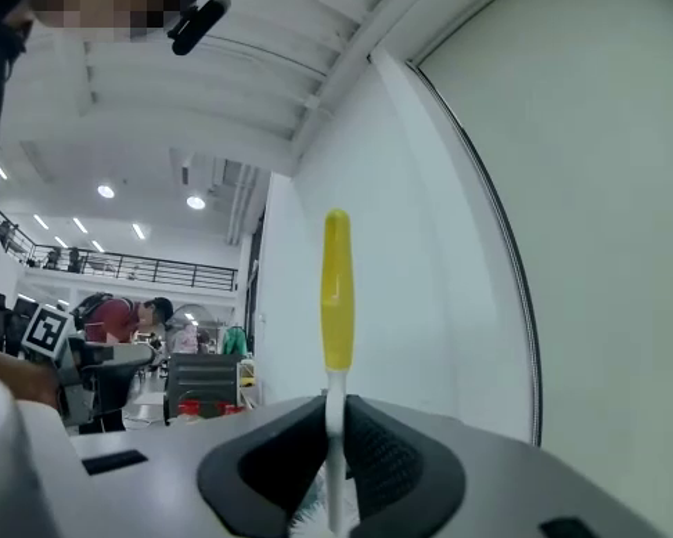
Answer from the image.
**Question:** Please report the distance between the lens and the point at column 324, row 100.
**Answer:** about 1.256 metres

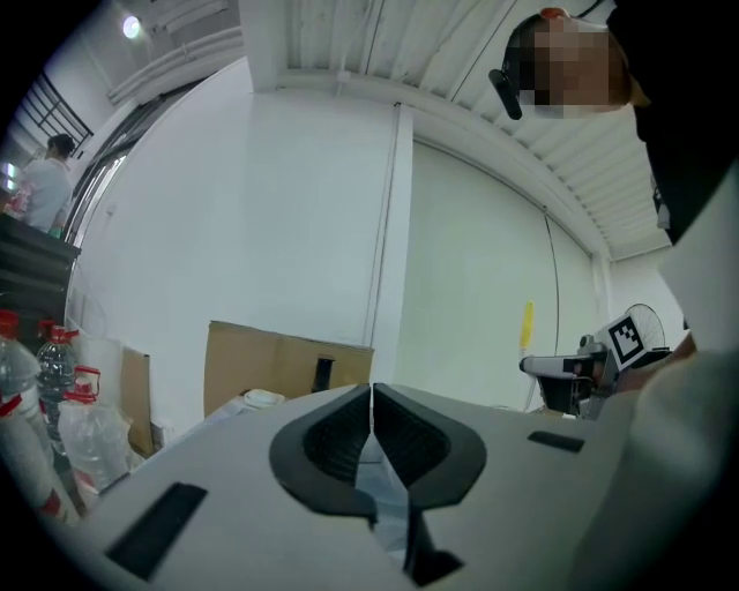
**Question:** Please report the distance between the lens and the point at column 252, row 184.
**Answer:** about 0.641 metres

